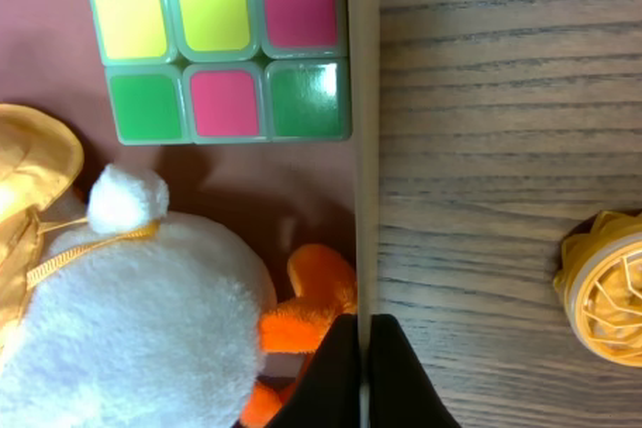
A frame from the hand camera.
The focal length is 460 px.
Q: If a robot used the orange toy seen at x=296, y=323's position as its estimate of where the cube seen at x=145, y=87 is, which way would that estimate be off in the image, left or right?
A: right
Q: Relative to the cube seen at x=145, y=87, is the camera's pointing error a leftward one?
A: no
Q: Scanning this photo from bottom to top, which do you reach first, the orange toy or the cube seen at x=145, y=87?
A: the orange toy
